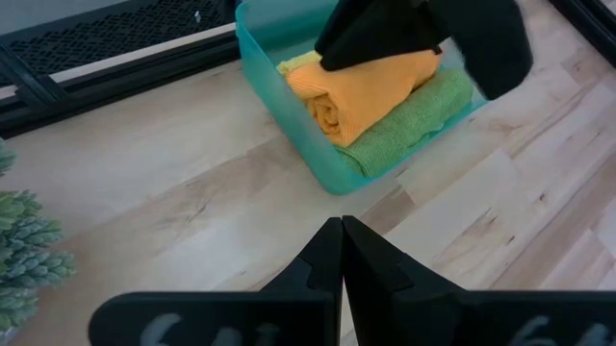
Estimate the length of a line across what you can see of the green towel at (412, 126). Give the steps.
True size ≈ 3.7 cm
Edge pixels: (397, 106), (421, 138)
Size in pixels = √((421 - 397)² + (138 - 106)²) = 40 px
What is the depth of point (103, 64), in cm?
27.5
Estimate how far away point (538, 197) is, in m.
0.36
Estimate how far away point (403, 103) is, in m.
0.29
